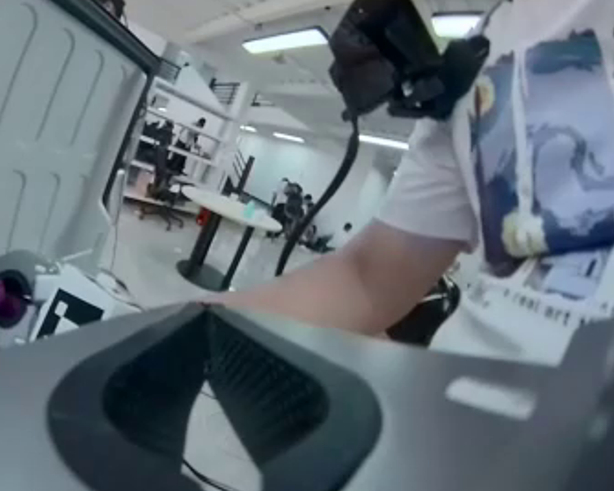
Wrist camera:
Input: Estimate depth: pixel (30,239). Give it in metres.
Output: Maybe 0.238 m.
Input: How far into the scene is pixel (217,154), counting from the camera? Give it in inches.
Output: Pixel (217,154) sits about 145.4 in away.
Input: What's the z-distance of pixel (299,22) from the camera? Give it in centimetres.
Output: Approximately 233.3 cm.
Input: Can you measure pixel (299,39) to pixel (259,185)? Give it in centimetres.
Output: Roughly 259.2 cm.
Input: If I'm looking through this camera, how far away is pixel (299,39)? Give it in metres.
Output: Estimated at 2.194 m.
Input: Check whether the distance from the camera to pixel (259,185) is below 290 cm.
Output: no
